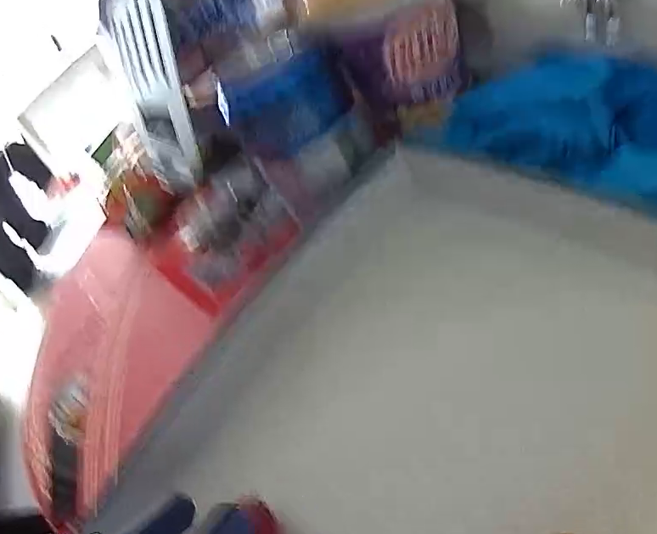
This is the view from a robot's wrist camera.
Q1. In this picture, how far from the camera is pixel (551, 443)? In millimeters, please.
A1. 165

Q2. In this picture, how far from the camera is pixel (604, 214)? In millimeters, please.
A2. 189

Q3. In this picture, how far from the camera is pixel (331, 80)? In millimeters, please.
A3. 250

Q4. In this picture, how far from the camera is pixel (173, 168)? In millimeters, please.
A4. 357

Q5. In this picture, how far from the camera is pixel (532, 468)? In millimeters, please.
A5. 162

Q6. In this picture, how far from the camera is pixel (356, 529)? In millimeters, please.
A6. 180

